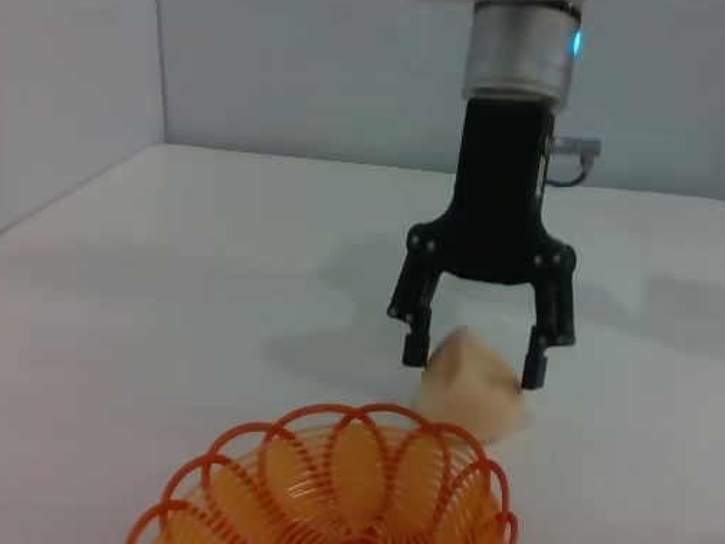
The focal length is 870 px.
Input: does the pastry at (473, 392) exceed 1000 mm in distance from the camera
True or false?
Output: False.
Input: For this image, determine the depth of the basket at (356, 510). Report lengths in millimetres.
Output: 363 mm.
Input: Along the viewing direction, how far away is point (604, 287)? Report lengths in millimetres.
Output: 645 mm.
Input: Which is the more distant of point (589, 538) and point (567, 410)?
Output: Point (567, 410).
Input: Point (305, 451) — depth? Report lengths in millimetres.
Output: 371 mm.
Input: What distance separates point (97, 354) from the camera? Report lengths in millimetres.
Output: 521 mm.
